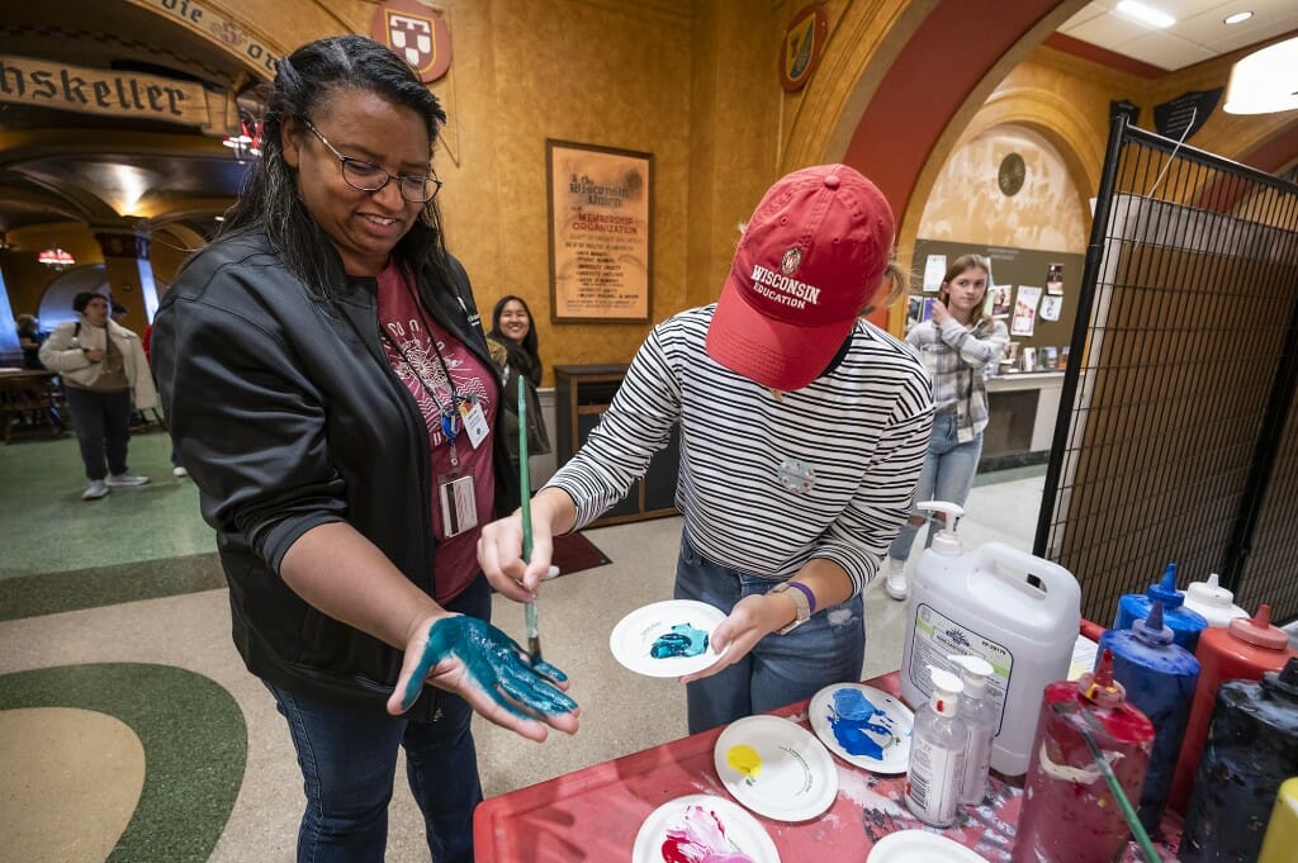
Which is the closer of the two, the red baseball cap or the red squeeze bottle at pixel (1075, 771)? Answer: In this photo, of the red baseball cap and the red squeeze bottle at pixel (1075, 771), the one closer to the camera is the red squeeze bottle.
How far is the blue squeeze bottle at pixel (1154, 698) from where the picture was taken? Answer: The camera sees the blue squeeze bottle at pixel (1154, 698) at a depth of 59 centimetres.
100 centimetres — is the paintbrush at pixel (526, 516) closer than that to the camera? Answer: yes
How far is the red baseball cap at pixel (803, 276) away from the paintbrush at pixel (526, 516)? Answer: Going straight from the red baseball cap at pixel (803, 276) to the paintbrush at pixel (526, 516) covers 39 centimetres.
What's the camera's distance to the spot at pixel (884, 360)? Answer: The spot at pixel (884, 360) sits 77 centimetres from the camera.
